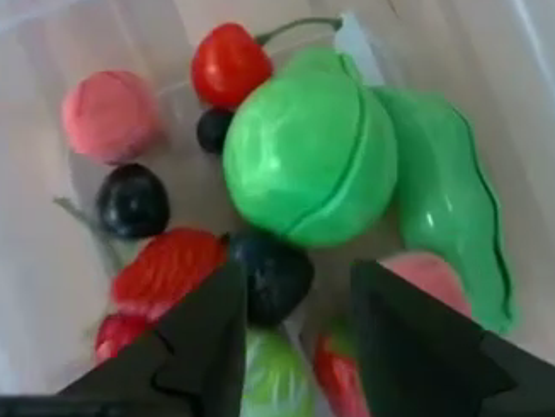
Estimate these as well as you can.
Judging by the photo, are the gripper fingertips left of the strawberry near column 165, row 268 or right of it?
Right.

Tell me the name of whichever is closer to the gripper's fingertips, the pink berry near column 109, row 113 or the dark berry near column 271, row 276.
The dark berry.

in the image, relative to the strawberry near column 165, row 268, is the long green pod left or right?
Right.

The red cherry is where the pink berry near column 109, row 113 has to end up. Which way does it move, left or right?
Right.

